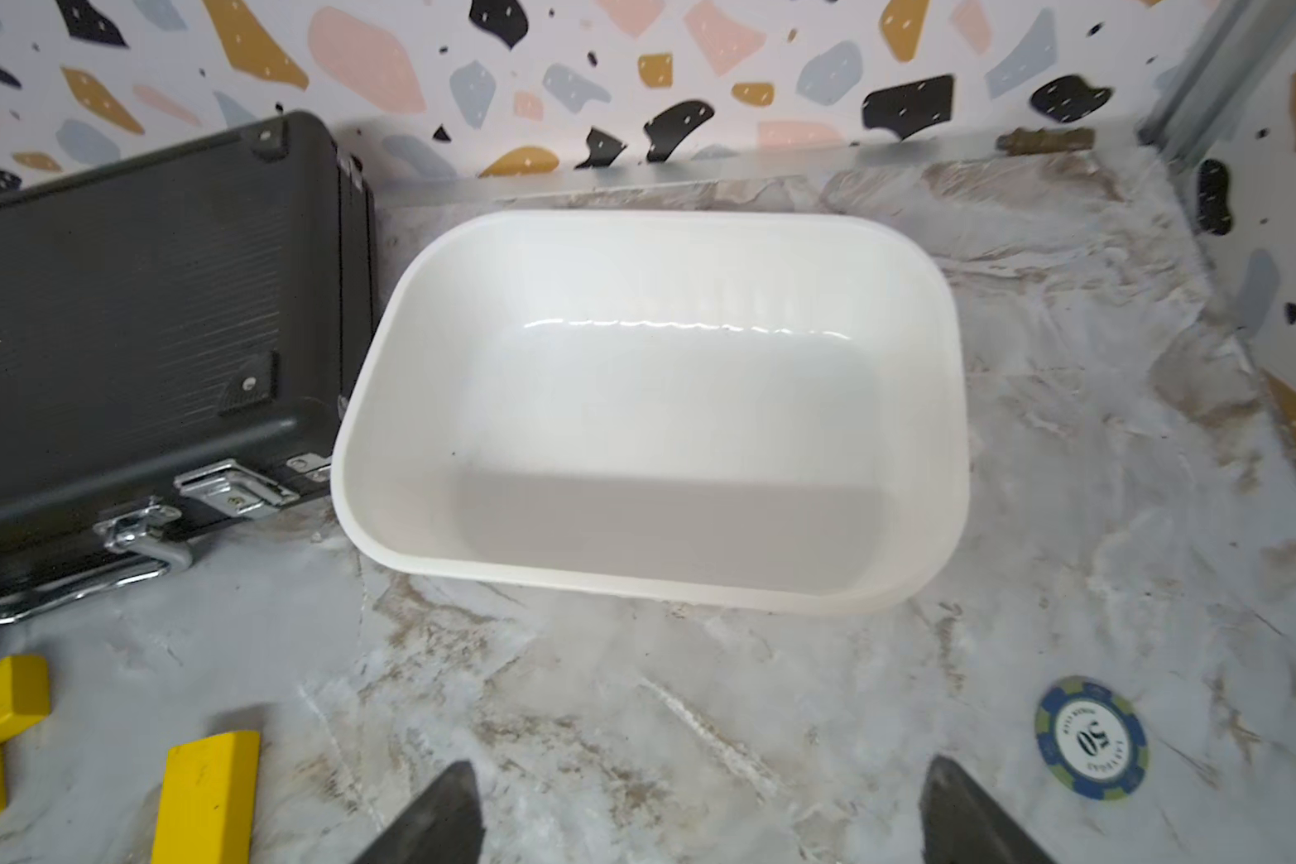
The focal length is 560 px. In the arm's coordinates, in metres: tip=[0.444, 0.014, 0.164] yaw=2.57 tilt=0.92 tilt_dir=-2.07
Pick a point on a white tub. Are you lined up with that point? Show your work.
White tub: at (656, 405)
Where the gripper would land, going straight down: (739, 774)
Gap right in the image ≈ -0.039 m
Gap up in the image ≈ 0.160 m
Image right, in the arm's axes = (cos(yaw), sin(yaw)) = (cos(2.57), sin(2.57)) = (-0.841, 0.541)
Image up, in the arm's axes = (-sin(yaw), cos(yaw)) = (-0.541, -0.841)
Move = gap right * image right + gap up * image up = -0.039 * (-0.841, 0.541) + 0.160 * (-0.541, -0.841) = (-0.054, -0.156) m
Target = tip + move = (0.444, 0.014) + (-0.054, -0.156) = (0.390, -0.142) m
Distance to move = sqrt((-0.054)^2 + (-0.156)^2) = 0.165 m
Lined up (within 0.02 m)? 0.165 >= 0.02, so no
